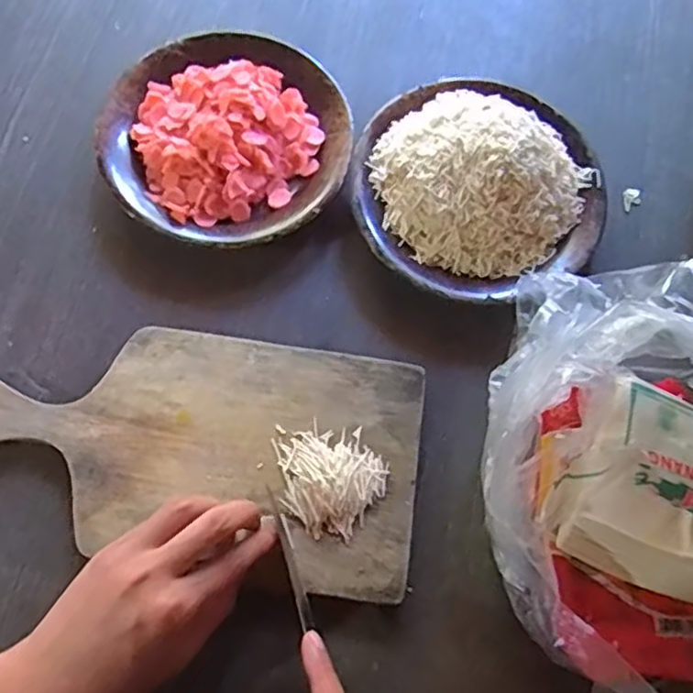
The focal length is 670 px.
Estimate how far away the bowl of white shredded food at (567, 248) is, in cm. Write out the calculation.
Endpoints: (348, 193), (607, 195)
Actual size ≈ 19.2 cm
Apparent size = √((607 - 348)² + (195 - 193)²) = 259 px
Distance = focal length × actual size / apparent size = 670 × 19.2 / 259 = 49.7 cm
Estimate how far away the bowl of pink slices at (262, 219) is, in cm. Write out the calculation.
Endpoints: (94, 138), (353, 138)
Actual size ≈ 19.8 cm
Apparent size = 353 - 94 = 259 px
Distance = focal length × actual size / apparent size = 670 × 19.8 / 259 = 51.2 cm
